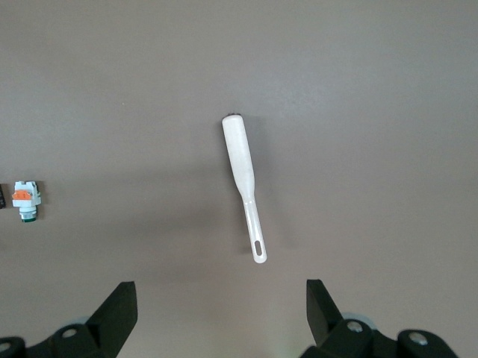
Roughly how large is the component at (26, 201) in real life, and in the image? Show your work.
Physical size: about 8.2 cm
Opposite edges: (26, 182), (26, 221)
Size in the image = 221 - 182 = 39 px
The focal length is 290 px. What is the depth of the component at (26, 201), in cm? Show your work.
Depth = focal length * physical size / size in the image = 290 * 8.2 / 39 = 61.0 cm
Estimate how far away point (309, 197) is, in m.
0.59
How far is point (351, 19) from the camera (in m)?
0.53
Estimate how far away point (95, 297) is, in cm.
64.1
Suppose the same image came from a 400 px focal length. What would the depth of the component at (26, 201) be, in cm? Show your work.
Depth = focal length * physical size / size in the image = 400 * 8.2 / 39 = 84.1 cm
